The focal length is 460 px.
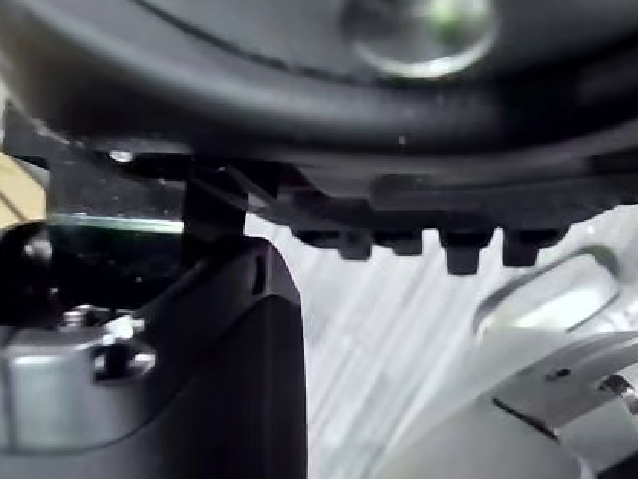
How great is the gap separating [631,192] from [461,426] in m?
0.088

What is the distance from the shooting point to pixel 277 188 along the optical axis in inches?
2.67

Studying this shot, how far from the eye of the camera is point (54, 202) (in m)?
0.061

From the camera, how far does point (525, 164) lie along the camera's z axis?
5.4 cm

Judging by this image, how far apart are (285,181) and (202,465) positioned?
0.038 meters

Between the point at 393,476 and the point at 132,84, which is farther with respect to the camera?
the point at 393,476

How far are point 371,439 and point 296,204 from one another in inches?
26.73

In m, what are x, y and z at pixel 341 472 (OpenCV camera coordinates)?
(0.035, 0.369, 0.704)

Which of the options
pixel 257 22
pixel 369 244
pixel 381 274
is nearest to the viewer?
pixel 257 22

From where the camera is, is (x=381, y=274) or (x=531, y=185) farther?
(x=381, y=274)

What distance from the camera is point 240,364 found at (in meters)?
0.063

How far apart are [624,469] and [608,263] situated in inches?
19.16

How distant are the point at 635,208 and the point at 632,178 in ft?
1.744

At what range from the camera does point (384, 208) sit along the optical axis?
75 mm

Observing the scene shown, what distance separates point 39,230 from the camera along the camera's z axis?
66 millimetres

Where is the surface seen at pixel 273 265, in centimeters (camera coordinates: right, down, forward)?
(-0.7, 0.4, 7.1)

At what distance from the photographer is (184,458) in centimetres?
5.4

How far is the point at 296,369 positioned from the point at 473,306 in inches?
21.62

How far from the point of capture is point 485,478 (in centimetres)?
10.1

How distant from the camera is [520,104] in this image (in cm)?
4.8

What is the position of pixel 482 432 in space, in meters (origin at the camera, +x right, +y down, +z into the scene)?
(0.045, 0.054, 0.120)

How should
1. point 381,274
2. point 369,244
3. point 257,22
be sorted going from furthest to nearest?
point 381,274, point 369,244, point 257,22

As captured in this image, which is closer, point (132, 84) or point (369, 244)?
point (132, 84)
